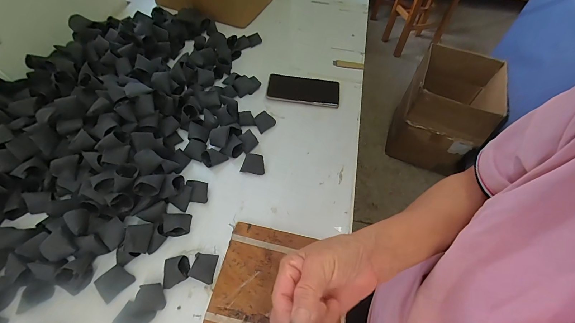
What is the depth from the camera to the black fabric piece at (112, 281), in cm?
38.3
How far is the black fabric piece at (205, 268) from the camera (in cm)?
39.9
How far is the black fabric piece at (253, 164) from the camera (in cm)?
49.6
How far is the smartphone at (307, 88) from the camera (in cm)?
61.7
